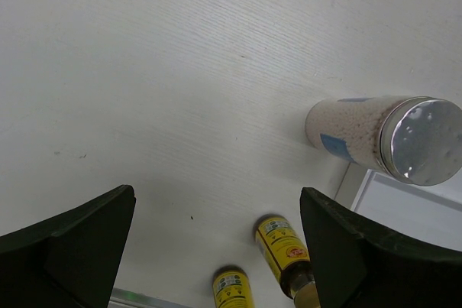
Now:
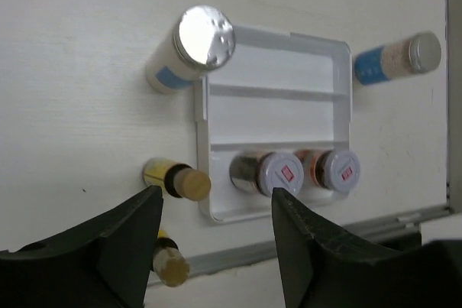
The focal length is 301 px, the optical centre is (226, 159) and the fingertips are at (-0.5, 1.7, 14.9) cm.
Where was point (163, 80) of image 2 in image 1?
[327, 144]
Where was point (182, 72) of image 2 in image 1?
[363, 160]
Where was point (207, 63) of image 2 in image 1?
[411, 178]
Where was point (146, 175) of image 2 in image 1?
[259, 234]
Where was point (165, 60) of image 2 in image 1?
[347, 135]
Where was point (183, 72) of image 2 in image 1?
[366, 162]
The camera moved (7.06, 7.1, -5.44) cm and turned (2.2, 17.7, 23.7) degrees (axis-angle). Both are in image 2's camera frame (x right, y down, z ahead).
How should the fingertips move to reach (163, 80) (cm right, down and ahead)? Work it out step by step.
In image 1: (327, 144)
Lens distortion: small
Without the rotation = (327, 144) rotated by (-2.2, -17.7, -23.7) degrees = (222, 137)
Shift in x = 222 - 163 = 59 px
Pixels from centre = 222 - 226 = -4 px
Depth = (focal length * move right - pixels from centre * move ahead) / shift = (301 * 7.06 - (-4) * (-5.44)) / 59 = (2125.06 - 21.76) / 59 = 2103.3 / 59 = 35.6 cm
Right of the camera = (x - centre x) * depth / focal length = (163 - 226) * 35.6 / 301 = -7.5 cm
Down from the camera = (y - centre y) * depth / focal length = (80 - 159) * 35.6 / 301 = -9.3 cm
From the fingertips = (right, down, depth) - fingertips = (-7.5, -9.3, 35.6) - (-0.5, 1.7, 14.9) = (-7.0, -11.0, 20.7) cm
If I closed now, would that point be between the fingertips? no
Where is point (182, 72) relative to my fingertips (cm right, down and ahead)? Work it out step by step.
In image 1: (363, 160)
Lens distortion: small
Without the rotation = (363, 160) rotated by (-2.2, -17.7, -23.7) degrees = (256, 138)
Shift in x = 256 - 182 = 74 px
Pixels from centre = 256 - 226 = 30 px
Depth = (focal length * move right - pixels from centre * move ahead) / shift = (301 * 7.06 - 30 * (-5.44)) / 74 = (2125.06 - (-163.2)) / 74 = 2288.26 / 74 = 30.9 cm
Right of the camera = (x - centre x) * depth / focal length = (182 - 226) * 30.9 / 301 = -4.5 cm
Down from the camera = (y - centre y) * depth / focal length = (72 - 159) * 30.9 / 301 = -8.9 cm
From the fingertips = (right, down, depth) - fingertips = (-4.5, -8.9, 30.9) - (-0.5, 1.7, 14.9) = (-4.0, -10.6, 16.0) cm
If I closed now, would that point be between the fingertips? no
